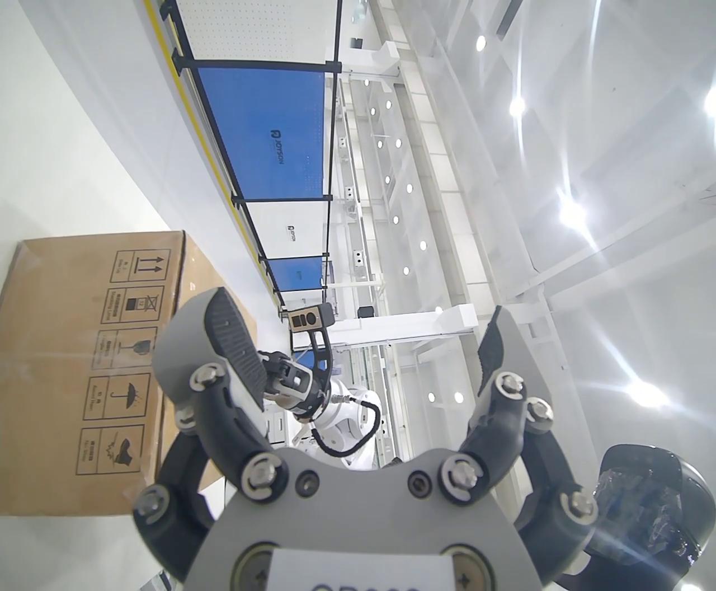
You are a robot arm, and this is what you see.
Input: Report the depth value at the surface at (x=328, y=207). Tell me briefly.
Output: Roughly 3.49 m.
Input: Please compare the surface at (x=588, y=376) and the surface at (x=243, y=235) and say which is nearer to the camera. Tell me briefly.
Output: The surface at (x=243, y=235), it seems.
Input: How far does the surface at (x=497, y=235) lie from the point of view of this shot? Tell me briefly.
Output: 7.81 m.
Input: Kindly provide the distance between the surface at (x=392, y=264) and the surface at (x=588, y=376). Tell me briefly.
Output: 6.33 m or so.
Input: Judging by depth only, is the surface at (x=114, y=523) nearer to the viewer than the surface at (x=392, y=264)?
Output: yes
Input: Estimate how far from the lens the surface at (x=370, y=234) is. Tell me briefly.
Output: 9.57 m.
